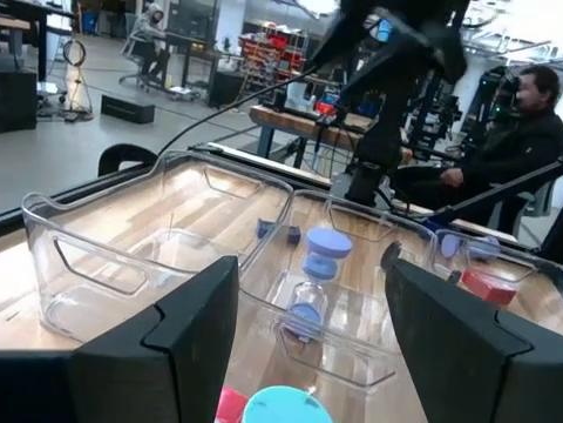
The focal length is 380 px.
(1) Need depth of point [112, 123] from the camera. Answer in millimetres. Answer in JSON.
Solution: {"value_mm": 4215}
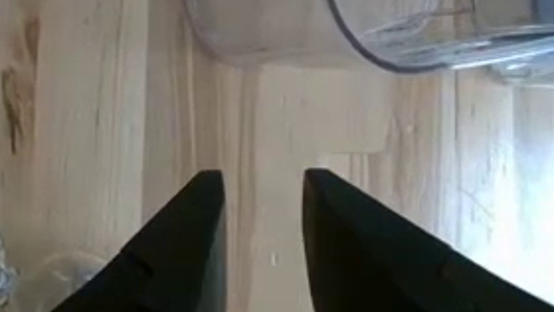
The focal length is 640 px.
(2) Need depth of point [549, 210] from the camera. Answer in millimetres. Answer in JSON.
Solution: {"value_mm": 399}
